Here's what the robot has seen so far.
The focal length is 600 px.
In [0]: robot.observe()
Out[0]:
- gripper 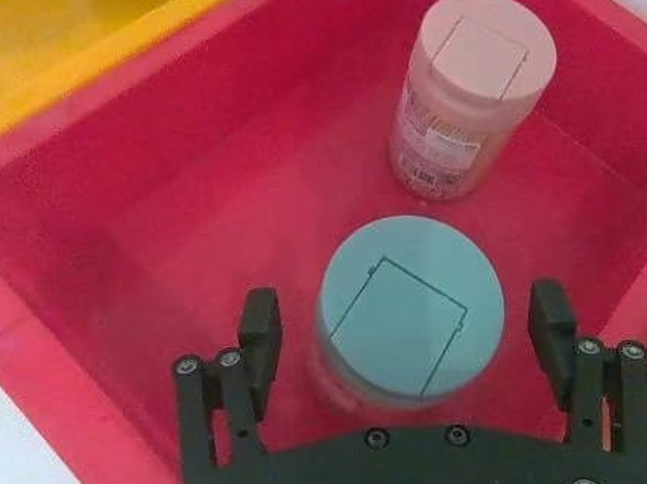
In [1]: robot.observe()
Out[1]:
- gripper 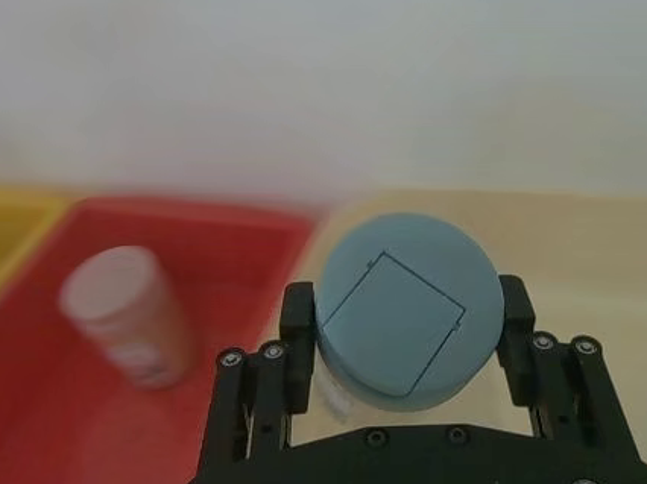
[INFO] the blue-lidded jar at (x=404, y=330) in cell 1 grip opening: 5.0 cm.
